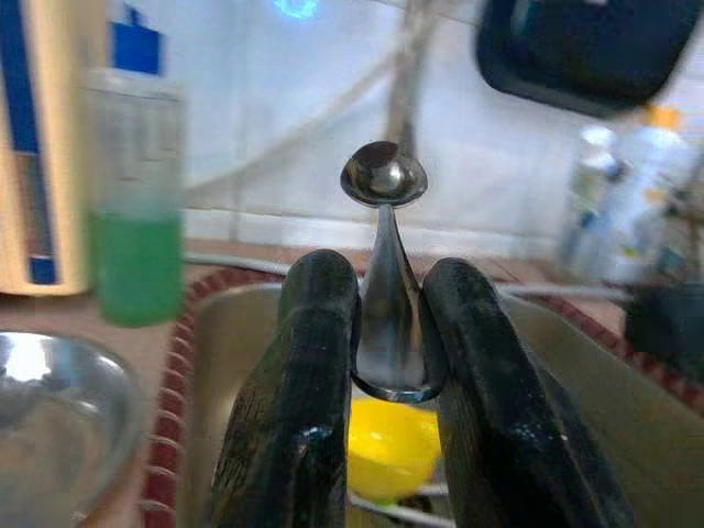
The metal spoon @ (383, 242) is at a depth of 0.128 m.
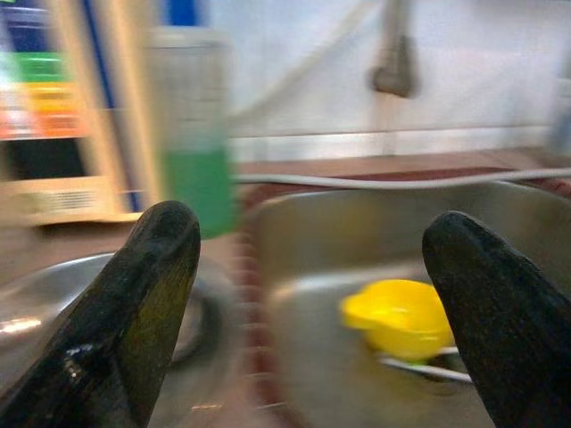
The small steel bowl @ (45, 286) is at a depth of 0.225 m.
